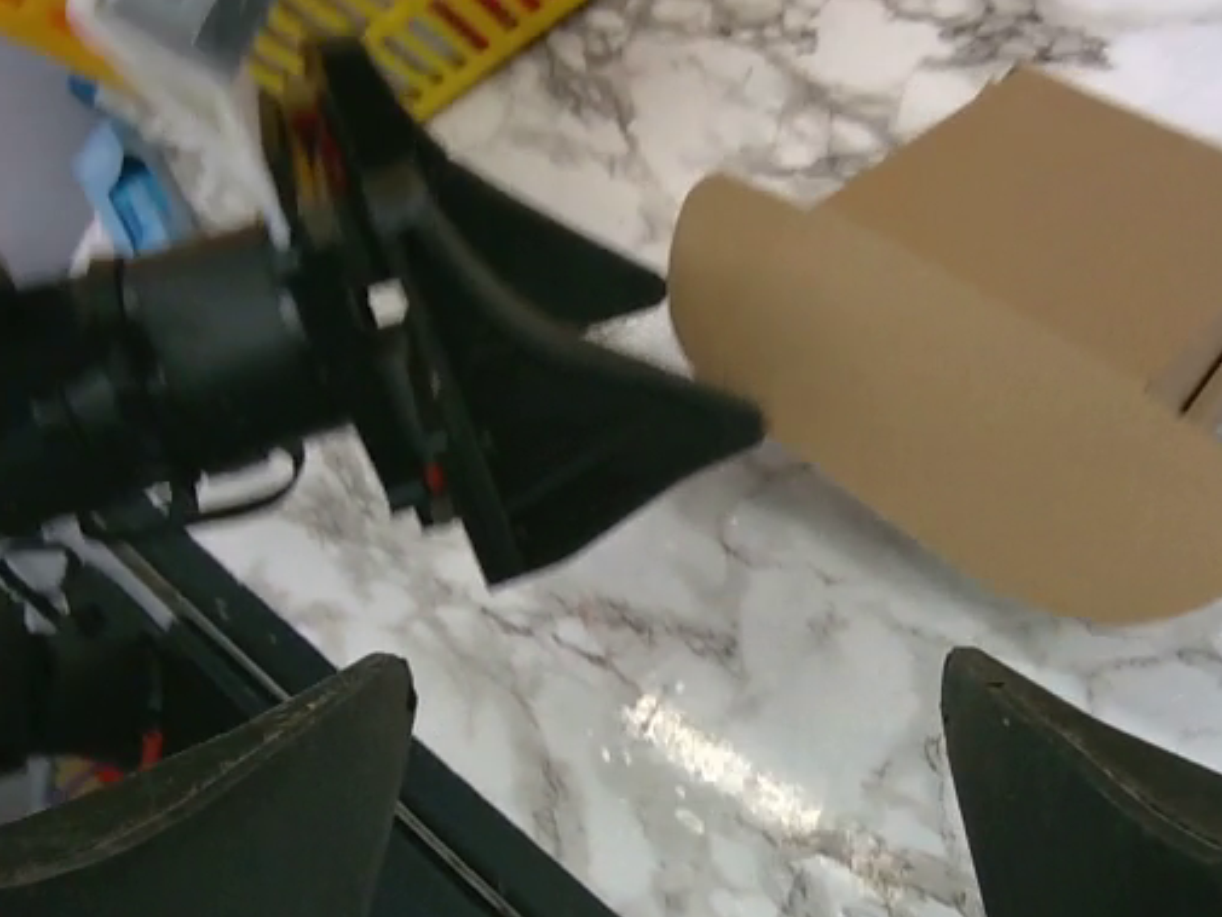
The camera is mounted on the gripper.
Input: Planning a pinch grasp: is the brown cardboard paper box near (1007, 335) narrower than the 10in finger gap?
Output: yep
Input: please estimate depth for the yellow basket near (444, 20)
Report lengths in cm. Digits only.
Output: 43.3
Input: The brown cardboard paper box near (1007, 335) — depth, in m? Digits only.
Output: 0.231
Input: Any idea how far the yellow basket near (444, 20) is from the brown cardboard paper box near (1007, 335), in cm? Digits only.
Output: 33.9
